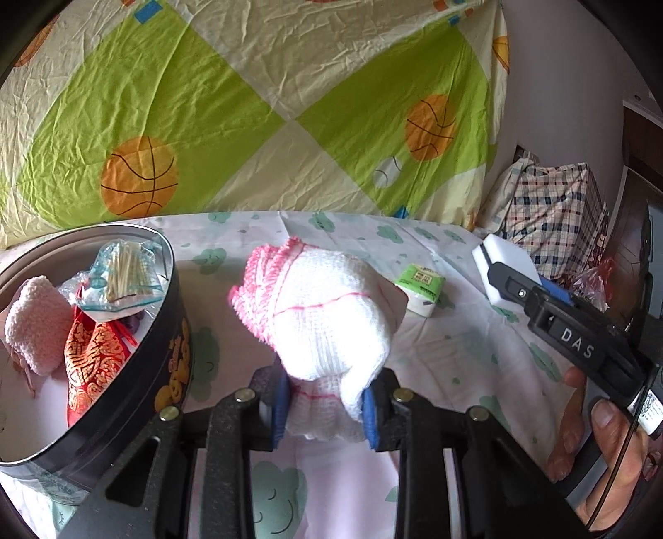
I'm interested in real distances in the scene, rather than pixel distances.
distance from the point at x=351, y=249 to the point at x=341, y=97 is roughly 26.4 cm
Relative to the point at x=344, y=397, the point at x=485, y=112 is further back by 30.1 cm.
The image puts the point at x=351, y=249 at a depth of 36.5 cm.
